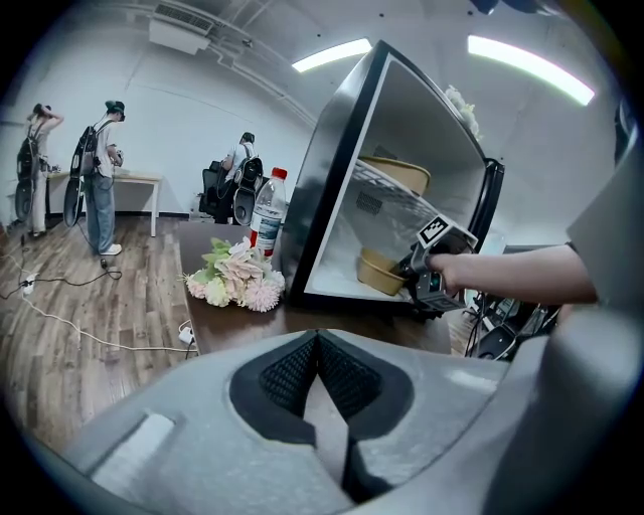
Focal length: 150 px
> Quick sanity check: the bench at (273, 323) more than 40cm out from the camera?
No.
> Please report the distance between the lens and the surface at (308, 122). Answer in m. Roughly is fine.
2.66m.
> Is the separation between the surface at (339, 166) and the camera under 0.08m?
No.
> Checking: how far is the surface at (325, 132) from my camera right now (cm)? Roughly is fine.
25cm.
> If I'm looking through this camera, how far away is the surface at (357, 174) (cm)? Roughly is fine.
27cm.
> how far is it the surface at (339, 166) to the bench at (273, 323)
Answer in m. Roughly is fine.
0.24m.
